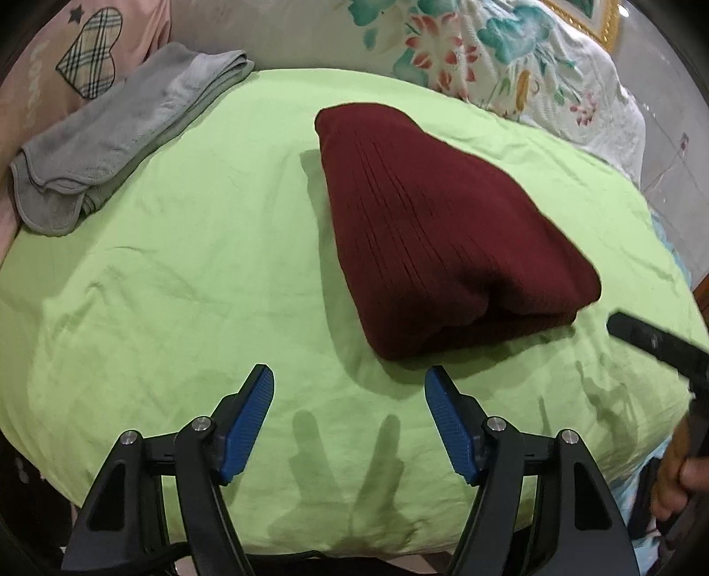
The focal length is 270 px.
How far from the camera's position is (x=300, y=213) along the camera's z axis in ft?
0.711

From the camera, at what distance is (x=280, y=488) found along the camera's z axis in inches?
4.34

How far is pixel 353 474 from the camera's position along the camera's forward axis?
119 mm

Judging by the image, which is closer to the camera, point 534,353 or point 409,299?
point 409,299

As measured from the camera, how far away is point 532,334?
181 millimetres

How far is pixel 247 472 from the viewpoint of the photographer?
111mm

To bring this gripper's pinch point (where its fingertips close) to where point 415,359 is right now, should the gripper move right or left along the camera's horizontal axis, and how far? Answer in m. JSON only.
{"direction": "right", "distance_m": 0.041}

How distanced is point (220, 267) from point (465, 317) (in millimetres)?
157

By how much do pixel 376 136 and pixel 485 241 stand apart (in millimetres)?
119

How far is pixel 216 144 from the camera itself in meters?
0.271

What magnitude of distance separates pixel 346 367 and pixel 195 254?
0.444 feet

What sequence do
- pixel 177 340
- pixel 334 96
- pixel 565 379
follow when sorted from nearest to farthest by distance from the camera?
pixel 177 340 < pixel 565 379 < pixel 334 96

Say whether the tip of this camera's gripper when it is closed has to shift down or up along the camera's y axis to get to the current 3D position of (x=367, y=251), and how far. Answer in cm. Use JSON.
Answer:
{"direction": "up", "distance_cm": 5.9}

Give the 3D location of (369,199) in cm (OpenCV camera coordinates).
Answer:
(1.2, -5.7, 15.3)

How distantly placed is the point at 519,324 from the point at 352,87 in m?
0.475

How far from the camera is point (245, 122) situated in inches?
11.98

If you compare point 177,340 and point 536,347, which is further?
point 536,347

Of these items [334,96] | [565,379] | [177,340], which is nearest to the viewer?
[177,340]

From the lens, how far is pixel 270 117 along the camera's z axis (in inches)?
12.33

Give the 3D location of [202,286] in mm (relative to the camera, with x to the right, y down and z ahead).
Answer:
(-98, -7, 164)

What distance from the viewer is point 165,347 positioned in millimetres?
137

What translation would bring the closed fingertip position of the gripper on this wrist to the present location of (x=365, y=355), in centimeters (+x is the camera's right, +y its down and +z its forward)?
(1.0, -0.1, 2.6)

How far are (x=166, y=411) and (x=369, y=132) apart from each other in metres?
0.237

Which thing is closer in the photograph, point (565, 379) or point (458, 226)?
point (458, 226)

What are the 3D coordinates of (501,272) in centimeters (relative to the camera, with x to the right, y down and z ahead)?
(7.5, -1.2, 12.0)

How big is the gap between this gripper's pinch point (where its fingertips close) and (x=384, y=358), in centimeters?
3.2

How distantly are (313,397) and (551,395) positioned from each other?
0.572 feet
